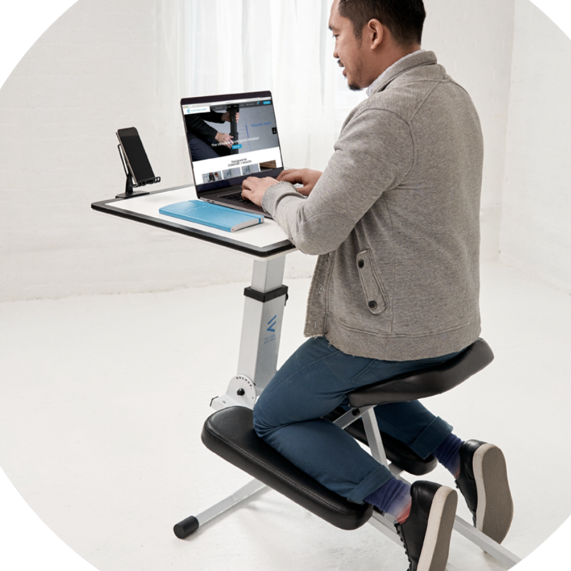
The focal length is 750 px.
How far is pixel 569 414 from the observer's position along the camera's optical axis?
2.61 meters

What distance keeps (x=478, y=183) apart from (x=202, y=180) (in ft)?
2.40

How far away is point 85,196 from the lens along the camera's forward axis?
3.61 metres

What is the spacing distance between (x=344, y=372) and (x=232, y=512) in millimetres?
718

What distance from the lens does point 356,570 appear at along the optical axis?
1864 millimetres

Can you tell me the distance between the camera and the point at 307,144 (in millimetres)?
3745

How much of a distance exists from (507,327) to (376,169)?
2.16 metres

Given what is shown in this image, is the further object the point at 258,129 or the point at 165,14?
the point at 165,14

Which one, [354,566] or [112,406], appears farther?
[112,406]

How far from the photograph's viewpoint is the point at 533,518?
2054 millimetres

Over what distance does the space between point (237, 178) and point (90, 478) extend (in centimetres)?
100

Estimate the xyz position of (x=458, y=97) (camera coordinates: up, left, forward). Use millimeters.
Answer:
(378, -346, 1493)

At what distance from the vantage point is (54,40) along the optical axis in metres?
3.38

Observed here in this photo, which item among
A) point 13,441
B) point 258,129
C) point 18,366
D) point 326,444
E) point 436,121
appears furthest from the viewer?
point 18,366

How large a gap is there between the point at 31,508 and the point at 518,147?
3118 millimetres

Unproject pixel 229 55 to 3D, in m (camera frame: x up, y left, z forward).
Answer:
(1.09, 0.26, 3.53)

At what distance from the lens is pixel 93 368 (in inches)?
117

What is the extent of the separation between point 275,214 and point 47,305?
7.49 feet

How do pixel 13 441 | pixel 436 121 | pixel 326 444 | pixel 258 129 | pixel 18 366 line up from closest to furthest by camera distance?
pixel 436 121 < pixel 326 444 < pixel 258 129 < pixel 13 441 < pixel 18 366

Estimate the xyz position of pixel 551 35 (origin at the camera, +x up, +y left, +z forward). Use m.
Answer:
(1.26, -1.34, 3.73)

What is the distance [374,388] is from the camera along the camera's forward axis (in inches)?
62.9

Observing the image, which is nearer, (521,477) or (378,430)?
(378,430)

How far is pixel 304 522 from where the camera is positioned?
2.06 metres
